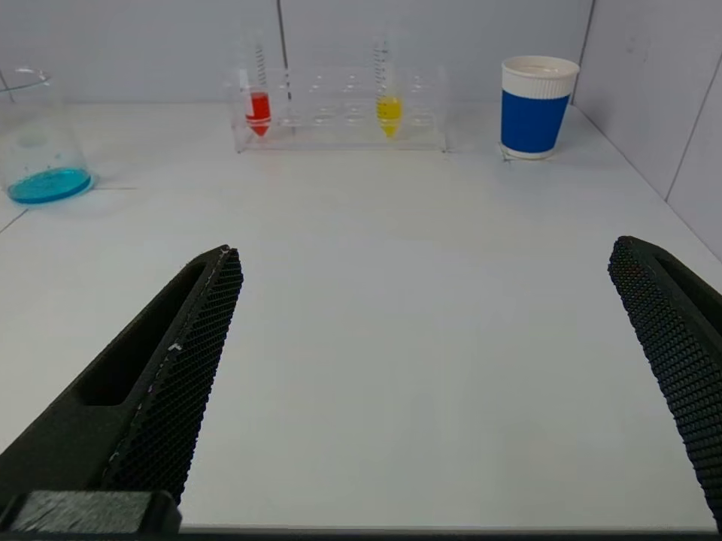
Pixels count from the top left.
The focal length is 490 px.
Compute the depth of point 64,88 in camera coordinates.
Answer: 70.6 cm
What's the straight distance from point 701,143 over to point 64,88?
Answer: 77.8 cm
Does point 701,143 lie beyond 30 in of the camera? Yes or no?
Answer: no
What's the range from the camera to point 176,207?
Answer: 45.4 cm
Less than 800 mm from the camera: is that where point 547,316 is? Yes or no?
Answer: yes
